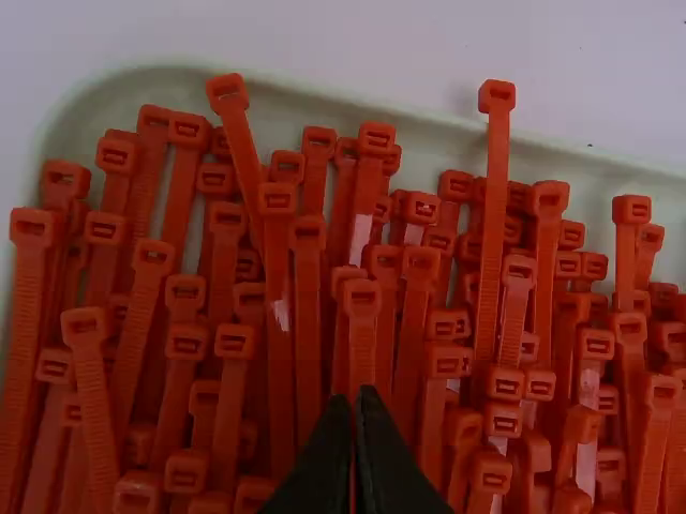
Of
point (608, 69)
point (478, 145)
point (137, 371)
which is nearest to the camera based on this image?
point (137, 371)

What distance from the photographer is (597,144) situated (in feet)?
0.450

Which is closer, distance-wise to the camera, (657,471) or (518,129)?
(657,471)

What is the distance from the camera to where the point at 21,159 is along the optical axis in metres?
0.109

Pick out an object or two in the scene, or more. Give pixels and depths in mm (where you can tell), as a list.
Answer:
- orange cable ties [315, 321]
- pale green tray [428, 129]: 118 mm

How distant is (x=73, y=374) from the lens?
97 mm

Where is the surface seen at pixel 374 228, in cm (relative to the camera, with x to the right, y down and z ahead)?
(0.6, -0.9, 11.4)

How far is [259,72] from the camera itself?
0.364ft

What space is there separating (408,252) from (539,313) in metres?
0.042

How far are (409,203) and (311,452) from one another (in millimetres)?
70

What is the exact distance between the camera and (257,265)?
108 millimetres

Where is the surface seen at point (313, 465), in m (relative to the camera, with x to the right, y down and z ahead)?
(-0.006, 0.030, 0.061)

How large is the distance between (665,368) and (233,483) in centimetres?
11.8

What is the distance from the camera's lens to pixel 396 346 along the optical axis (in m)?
0.106

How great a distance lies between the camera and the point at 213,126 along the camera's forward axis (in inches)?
4.45

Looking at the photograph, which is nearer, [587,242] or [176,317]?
[176,317]

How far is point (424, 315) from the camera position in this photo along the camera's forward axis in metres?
0.107

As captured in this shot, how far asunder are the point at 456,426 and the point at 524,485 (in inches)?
0.94
